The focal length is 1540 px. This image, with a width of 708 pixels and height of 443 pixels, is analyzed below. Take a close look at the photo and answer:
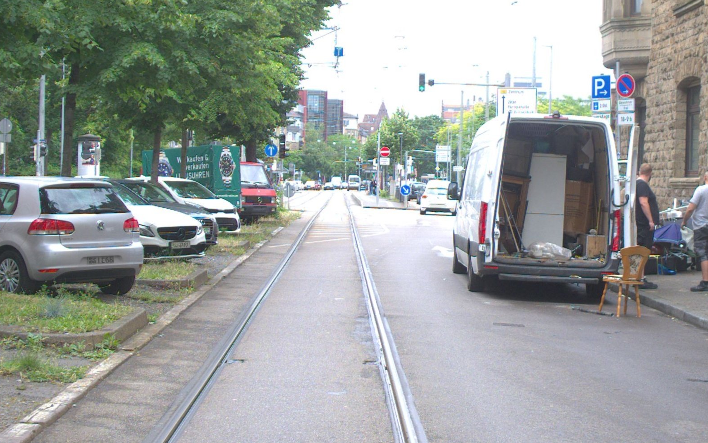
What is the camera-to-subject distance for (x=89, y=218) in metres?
18.1

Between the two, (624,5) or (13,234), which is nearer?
(13,234)

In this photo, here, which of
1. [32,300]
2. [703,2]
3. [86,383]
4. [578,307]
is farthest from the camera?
[703,2]

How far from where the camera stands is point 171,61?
67.8ft

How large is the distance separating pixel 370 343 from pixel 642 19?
840 inches

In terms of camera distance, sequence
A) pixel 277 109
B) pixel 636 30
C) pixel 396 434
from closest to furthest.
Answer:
1. pixel 396 434
2. pixel 636 30
3. pixel 277 109

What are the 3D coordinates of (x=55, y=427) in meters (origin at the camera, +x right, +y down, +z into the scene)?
(-1.79, 1.23, 9.25)

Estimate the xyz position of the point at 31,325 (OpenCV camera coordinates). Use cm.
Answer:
(-287, 92, 1370)

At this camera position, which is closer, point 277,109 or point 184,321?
point 184,321

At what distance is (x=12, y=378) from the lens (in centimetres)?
1113

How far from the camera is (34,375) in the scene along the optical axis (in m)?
11.1

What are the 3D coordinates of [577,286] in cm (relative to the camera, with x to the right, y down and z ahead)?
(304, 88, 2088)

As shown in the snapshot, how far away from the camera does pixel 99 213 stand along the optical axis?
1830cm

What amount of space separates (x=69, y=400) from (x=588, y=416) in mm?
3514

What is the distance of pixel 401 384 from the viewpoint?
12.0 meters

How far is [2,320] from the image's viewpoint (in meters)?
14.2

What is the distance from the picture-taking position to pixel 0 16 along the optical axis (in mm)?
15170

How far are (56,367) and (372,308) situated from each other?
26.1 ft

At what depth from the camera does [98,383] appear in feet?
36.9

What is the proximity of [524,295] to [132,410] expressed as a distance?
40.5ft

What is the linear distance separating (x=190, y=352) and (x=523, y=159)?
386 inches

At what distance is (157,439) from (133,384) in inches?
89.7

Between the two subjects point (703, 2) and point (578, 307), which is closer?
point (578, 307)
